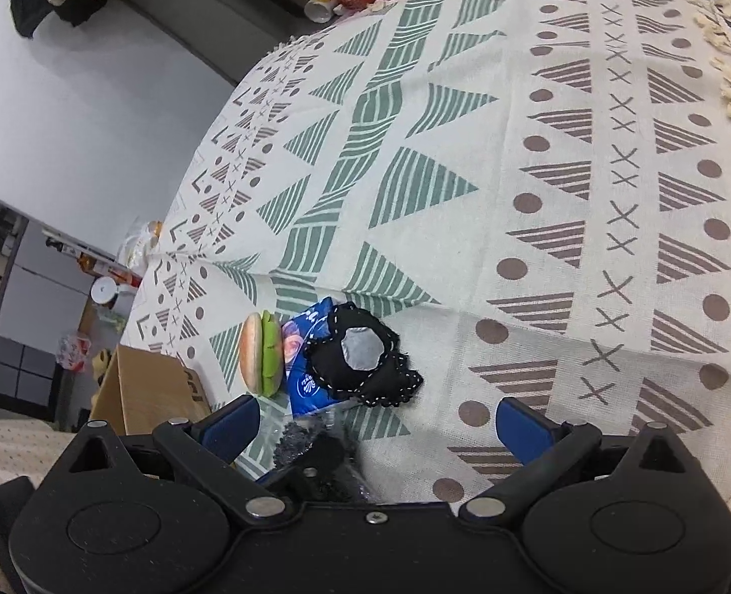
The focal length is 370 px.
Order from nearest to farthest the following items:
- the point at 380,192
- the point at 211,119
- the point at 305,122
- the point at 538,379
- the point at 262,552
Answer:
the point at 262,552, the point at 538,379, the point at 380,192, the point at 305,122, the point at 211,119

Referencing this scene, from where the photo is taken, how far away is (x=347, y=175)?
12.28 inches

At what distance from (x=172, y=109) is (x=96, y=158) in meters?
0.37

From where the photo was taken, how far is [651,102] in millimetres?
172

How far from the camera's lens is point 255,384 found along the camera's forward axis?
0.24 m

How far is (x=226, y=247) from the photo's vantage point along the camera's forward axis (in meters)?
0.39

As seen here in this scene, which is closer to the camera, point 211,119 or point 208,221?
point 208,221

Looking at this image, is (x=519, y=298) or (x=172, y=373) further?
(x=172, y=373)

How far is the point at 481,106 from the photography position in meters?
0.24

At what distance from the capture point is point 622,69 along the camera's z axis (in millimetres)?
185

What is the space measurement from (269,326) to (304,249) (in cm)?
7.2

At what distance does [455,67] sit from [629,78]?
0.472 feet

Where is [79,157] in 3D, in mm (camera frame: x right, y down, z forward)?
(-1044, -514, 999)

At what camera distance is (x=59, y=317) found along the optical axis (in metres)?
1.89

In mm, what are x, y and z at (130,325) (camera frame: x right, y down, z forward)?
(-372, 42, 511)

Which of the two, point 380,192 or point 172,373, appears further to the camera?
point 172,373

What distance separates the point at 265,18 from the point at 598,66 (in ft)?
2.11

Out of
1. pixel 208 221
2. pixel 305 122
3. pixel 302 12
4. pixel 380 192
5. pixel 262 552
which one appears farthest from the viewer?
pixel 302 12

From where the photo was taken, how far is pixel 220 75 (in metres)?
1.37

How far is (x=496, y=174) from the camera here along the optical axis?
219 mm

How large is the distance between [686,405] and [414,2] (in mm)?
488

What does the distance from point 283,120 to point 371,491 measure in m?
0.41

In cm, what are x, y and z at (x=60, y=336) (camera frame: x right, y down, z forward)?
(-205.2, 24.5, 189.1)
